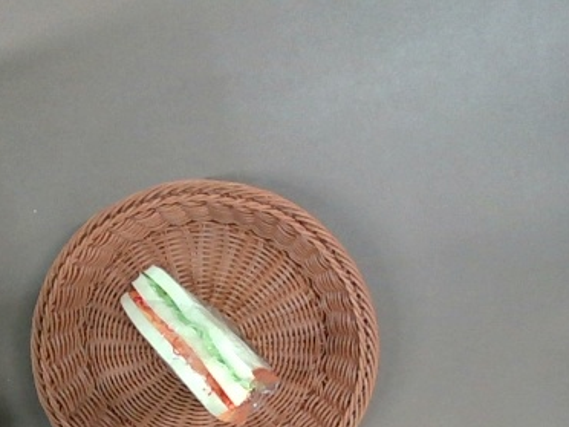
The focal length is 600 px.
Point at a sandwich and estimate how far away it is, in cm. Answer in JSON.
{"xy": [198, 345], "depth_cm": 45.2}
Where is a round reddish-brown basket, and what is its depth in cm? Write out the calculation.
Pixel: (309, 270)
Edge pixels: (31, 345), (378, 345)
Span in the image = 378 - 31 = 347 px
Physical span ~ 29.1 cm
Distance = focal length * physical span / span in the image = 600 * 29.1 / 347 = 50.3 cm
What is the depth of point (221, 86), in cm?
50.5
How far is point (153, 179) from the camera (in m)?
0.523
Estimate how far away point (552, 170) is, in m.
0.516
